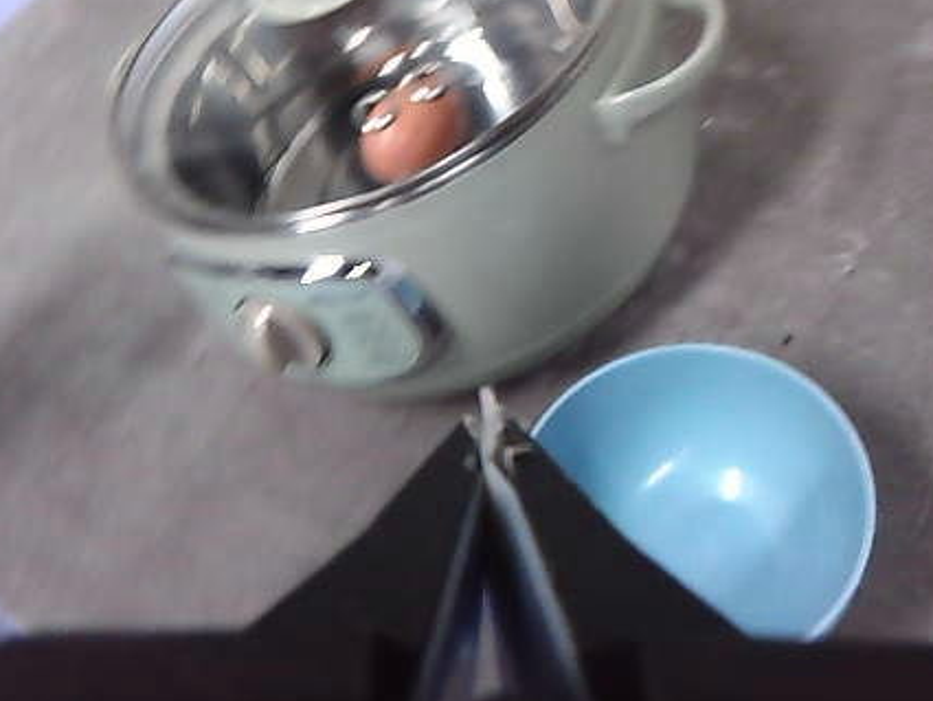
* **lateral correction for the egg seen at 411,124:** left
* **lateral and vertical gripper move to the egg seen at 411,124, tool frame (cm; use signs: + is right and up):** [-4, -4]
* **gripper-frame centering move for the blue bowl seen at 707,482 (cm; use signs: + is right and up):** [8, -14]
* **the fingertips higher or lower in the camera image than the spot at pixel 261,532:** higher
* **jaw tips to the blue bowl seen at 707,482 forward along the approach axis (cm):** 20
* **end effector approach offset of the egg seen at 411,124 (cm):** 33
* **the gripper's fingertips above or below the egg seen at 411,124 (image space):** below
